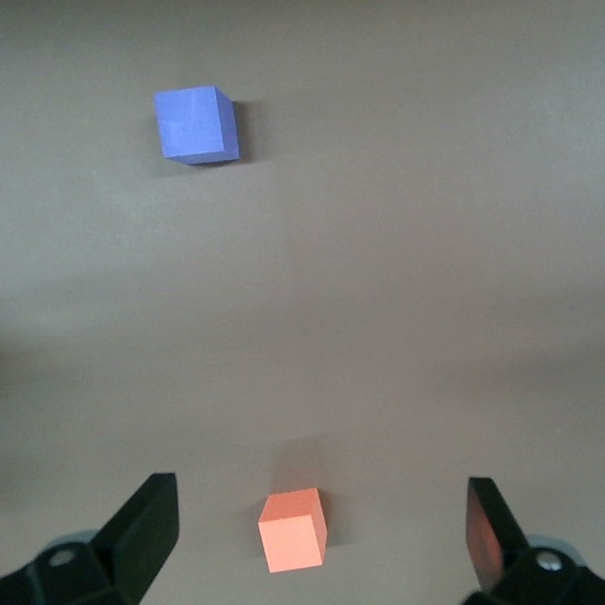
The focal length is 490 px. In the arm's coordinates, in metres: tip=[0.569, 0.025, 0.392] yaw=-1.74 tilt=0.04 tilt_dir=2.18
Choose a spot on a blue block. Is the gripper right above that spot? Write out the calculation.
Blue block: pixel (196, 117)
Where the gripper would land: (355, 310)
Error right in the picture: about -0.144 m
Error up in the picture: about 0.195 m
Picture right, in the arm's axes = (cos(yaw), sin(yaw)) = (cos(-1.74), sin(-1.74)) = (-0.168, -0.986)
Picture up, in the arm's axes = (-sin(yaw), cos(yaw)) = (0.986, -0.168)
Move = error right * picture right + error up * picture up = -0.144 * (-0.168, -0.986) + 0.195 * (0.986, -0.168) = (0.216, 0.109) m
New position = tip + move = (0.569, 0.025) + (0.216, 0.109) = (0.785, 0.134) m
Length of the move = sqrt(0.216^2 + 0.109^2) = 0.242 m
Lined up (within 0.02 m)? 0.242 >= 0.02, so no
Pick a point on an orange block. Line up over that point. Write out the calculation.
Orange block: pixel (292, 520)
Where the gripper would land: (355, 310)
Error right in the picture: about -0.070 m
Error up in the picture: about -0.225 m
Picture right, in the arm's axes = (cos(yaw), sin(yaw)) = (cos(-1.74), sin(-1.74)) = (-0.168, -0.986)
Picture up, in the arm's axes = (-sin(yaw), cos(yaw)) = (0.986, -0.168)
Move = error right * picture right + error up * picture up = -0.070 * (-0.168, -0.986) + (-0.225) * (0.986, -0.168) = (-0.210, 0.107) m
New position = tip + move = (0.569, 0.025) + (-0.210, 0.107) = (0.359, 0.132) m
Length of the move = sqrt((-0.210)^2 + 0.107^2) = 0.236 m
Lined up before moving (within 0.02 m)? 0.236 >= 0.02, so no
